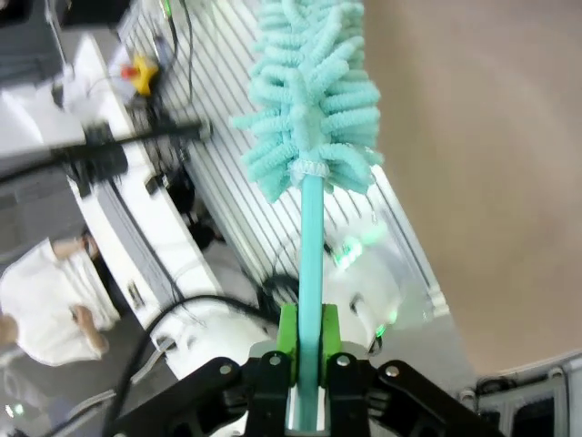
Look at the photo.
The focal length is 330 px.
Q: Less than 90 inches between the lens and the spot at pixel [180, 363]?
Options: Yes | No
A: Yes
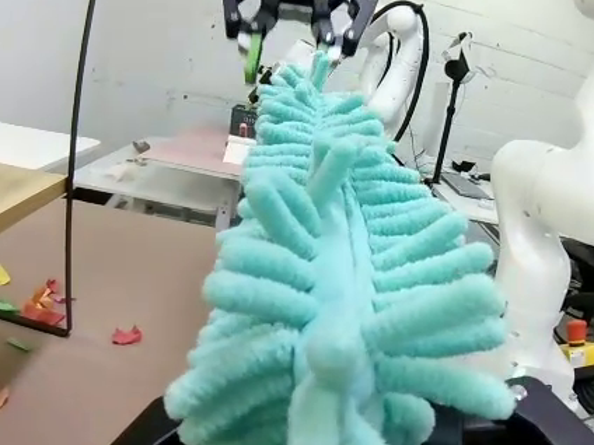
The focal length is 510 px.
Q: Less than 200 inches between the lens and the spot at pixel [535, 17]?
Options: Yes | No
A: Yes
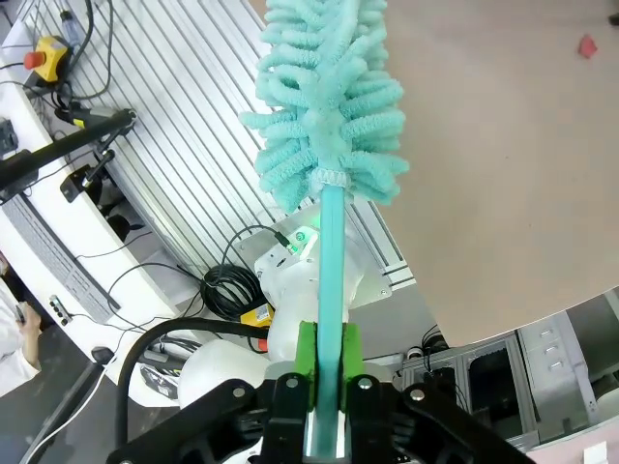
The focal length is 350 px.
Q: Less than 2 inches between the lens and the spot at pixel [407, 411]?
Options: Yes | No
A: No
